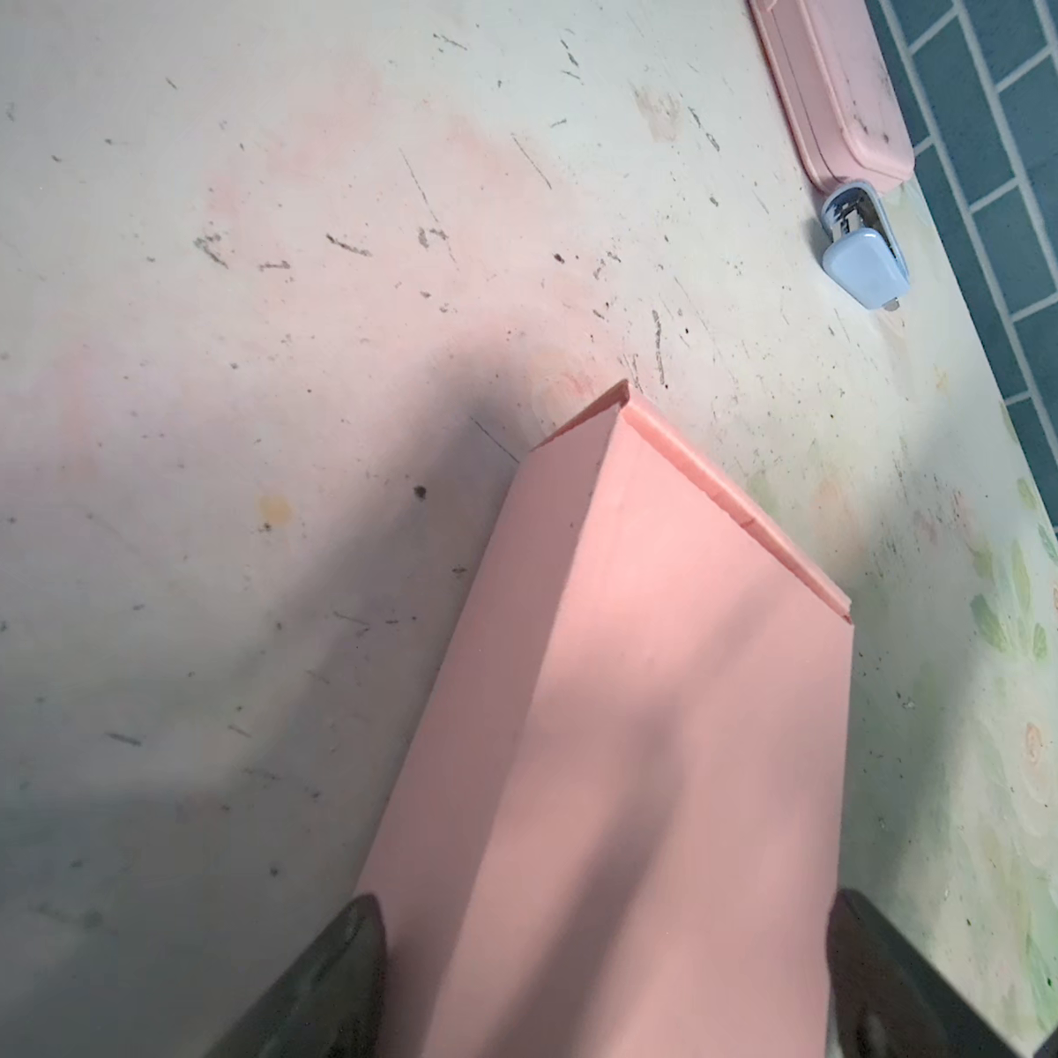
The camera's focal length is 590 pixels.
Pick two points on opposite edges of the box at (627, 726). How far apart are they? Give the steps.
Physical size ≈ 11.0 cm
Edge pixels: (425, 713), (844, 740)
Size in the image = √((844 − 425)² + (740 − 713)²) = 420 px
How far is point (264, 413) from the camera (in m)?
0.129
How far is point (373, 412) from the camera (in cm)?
14.4
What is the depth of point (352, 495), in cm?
13.7
